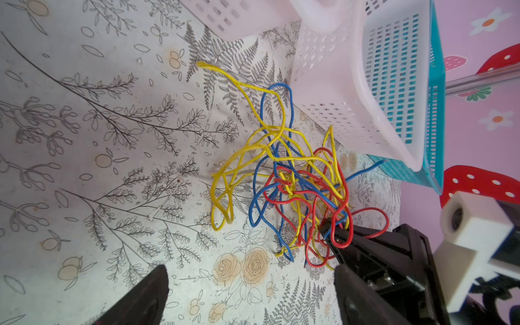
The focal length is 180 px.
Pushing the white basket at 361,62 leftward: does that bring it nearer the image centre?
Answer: yes
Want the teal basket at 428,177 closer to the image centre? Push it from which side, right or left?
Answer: right
